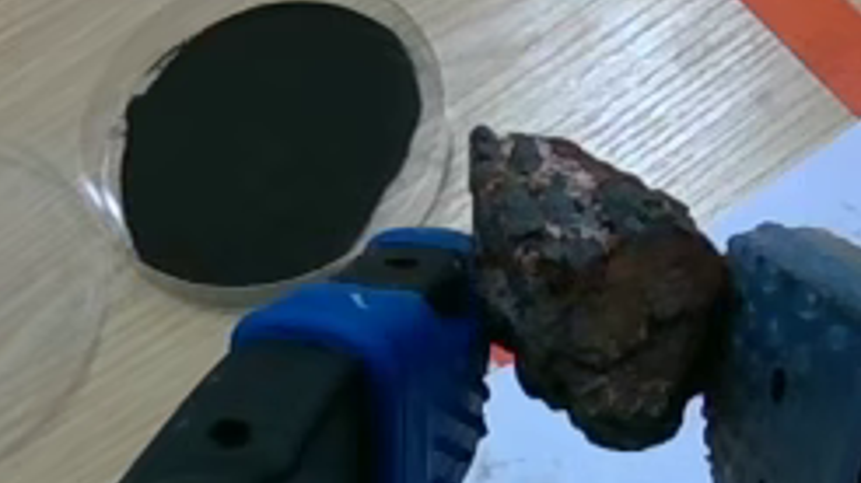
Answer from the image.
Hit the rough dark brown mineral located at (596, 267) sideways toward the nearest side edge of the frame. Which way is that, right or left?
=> Right
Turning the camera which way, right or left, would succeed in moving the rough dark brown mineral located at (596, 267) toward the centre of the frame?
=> Right
